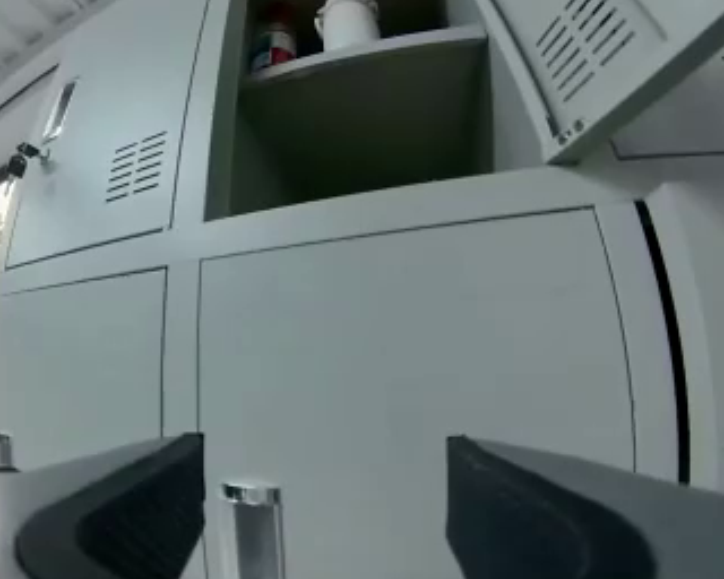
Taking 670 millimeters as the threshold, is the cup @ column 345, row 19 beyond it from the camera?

nope

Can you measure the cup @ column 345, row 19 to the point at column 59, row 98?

~393 millimeters

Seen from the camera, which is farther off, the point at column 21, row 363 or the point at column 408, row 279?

the point at column 21, row 363

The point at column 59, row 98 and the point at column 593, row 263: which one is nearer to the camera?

the point at column 593, row 263

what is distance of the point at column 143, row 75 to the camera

~284 millimeters

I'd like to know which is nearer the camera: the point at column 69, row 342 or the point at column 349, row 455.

the point at column 349, row 455

